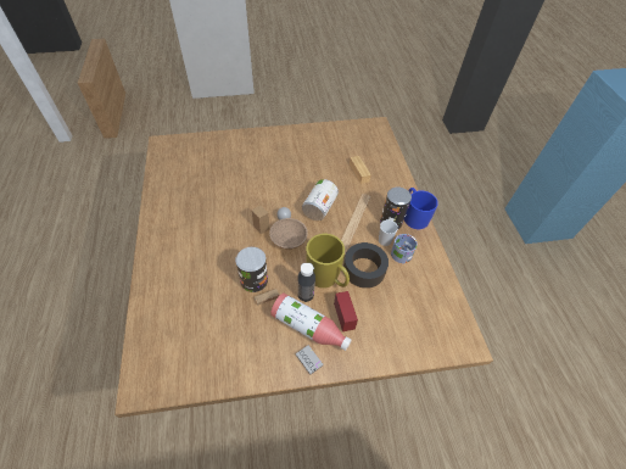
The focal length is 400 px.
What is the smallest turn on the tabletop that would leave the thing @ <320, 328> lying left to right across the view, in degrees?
31

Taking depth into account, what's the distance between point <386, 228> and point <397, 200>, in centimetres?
9.4

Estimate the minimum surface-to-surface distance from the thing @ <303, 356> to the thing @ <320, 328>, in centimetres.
1.5

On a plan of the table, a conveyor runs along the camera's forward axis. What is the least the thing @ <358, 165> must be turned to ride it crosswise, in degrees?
70

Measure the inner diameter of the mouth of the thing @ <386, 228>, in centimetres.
4.5

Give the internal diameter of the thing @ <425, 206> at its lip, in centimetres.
7.4

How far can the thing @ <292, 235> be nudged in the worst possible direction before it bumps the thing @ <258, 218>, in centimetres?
1.4

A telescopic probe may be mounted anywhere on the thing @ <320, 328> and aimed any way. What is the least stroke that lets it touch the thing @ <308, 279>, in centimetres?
2.2

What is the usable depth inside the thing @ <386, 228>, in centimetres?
6.3

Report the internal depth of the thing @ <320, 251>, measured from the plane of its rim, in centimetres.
12.1

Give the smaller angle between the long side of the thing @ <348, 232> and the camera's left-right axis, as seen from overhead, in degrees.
68

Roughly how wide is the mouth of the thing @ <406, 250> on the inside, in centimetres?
5.5

